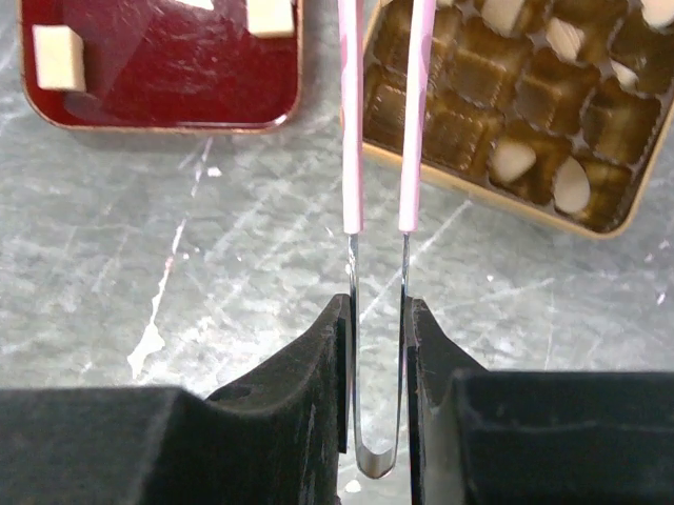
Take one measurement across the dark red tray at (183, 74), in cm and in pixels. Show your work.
Real size ~ 16.6 cm
Edges: (22, 66), (301, 66)
Apparent size = 301 - 22 = 279 px
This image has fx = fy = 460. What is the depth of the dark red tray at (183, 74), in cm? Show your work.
Distance = focal length * real size / apparent size = 460 * 16.6 / 279 = 27.4 cm
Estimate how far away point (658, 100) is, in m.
0.27
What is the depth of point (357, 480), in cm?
33.0
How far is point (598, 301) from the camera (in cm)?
33.1
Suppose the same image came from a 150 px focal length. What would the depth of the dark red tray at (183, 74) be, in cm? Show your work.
Distance = focal length * real size / apparent size = 150 * 16.6 / 279 = 8.9 cm
